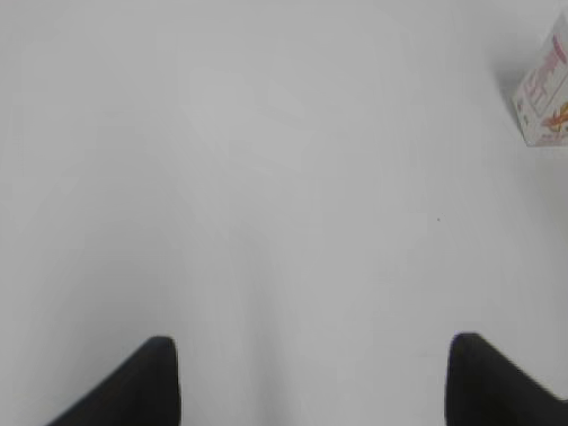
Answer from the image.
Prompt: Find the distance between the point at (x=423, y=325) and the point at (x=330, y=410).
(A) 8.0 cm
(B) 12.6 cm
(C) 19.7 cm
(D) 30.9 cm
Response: (A) 8.0 cm

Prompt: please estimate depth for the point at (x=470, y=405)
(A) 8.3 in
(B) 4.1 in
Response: (B) 4.1 in

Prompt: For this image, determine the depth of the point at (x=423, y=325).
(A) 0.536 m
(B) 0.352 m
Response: (B) 0.352 m

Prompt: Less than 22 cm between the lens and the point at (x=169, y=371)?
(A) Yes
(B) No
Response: (A) Yes

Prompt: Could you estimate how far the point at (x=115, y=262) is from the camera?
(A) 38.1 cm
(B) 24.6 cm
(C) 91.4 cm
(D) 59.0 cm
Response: (A) 38.1 cm

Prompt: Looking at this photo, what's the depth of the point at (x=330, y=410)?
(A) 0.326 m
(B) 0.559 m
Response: (A) 0.326 m

